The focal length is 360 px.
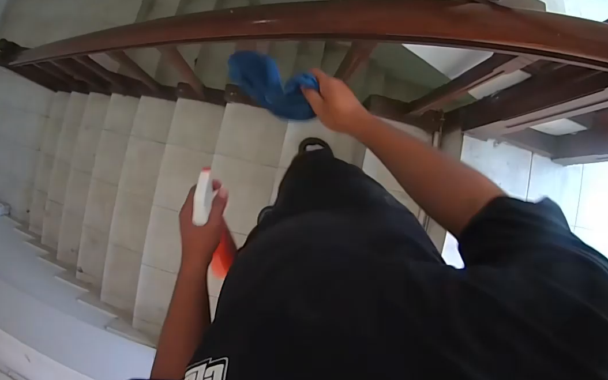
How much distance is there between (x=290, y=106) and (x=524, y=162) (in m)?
1.003

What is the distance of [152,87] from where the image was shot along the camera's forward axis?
1.681 m

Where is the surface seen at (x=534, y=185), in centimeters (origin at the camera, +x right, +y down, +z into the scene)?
(87.4, 0.6, 114.4)

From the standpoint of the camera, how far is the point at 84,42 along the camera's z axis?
133.8 cm

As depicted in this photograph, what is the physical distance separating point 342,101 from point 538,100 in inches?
24.97

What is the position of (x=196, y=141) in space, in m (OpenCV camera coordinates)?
(-0.520, -0.229, 1.655)

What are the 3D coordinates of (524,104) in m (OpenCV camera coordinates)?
(0.623, -0.220, 0.835)

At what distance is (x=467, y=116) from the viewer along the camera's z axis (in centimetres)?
106.4

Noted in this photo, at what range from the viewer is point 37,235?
2318 millimetres

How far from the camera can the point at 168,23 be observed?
3.130ft

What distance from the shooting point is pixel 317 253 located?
1.183ft

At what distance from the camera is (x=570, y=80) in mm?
661

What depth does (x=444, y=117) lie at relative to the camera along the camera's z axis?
4.070 feet

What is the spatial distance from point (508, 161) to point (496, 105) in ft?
0.981

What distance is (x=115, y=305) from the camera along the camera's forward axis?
1.770 m

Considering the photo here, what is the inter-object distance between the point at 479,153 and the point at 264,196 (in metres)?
0.884
